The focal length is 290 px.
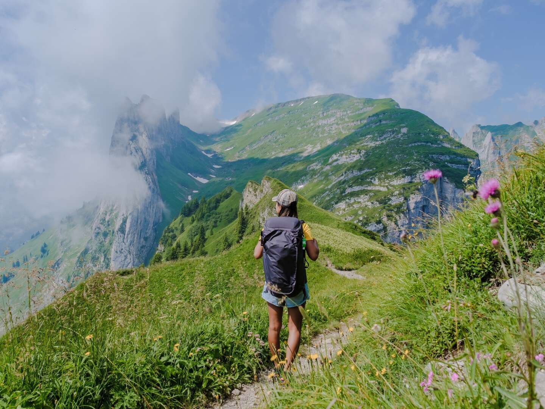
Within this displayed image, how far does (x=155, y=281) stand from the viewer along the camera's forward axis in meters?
23.1

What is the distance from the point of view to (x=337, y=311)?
26.5 feet

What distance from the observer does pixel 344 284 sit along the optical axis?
13.2 metres

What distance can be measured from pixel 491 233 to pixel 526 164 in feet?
4.90

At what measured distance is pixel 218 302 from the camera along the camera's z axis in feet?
21.4

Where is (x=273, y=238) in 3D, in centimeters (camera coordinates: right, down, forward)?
(2, 55, 475)

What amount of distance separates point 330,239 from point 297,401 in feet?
85.1

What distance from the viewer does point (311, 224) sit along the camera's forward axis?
34.5 meters

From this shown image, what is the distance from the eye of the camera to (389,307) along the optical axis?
4895 mm

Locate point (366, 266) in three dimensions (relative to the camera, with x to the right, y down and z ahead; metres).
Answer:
(7.40, 4.89, 23.02)

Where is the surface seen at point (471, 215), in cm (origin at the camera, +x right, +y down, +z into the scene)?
(339, 19, 498)

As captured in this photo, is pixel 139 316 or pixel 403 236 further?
pixel 139 316

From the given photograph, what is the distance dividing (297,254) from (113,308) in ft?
11.8

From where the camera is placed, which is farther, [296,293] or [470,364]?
[296,293]

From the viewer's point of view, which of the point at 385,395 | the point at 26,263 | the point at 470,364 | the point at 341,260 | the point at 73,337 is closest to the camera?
the point at 470,364

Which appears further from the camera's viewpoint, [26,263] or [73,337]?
[26,263]

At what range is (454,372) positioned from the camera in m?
2.29

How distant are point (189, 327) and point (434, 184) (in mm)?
4684

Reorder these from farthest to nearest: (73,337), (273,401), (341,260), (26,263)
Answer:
(341,260)
(26,263)
(73,337)
(273,401)

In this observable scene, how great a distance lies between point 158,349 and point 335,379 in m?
2.95

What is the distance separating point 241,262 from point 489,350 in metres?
22.0

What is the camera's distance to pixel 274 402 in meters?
3.20

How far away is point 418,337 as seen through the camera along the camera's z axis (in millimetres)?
4012
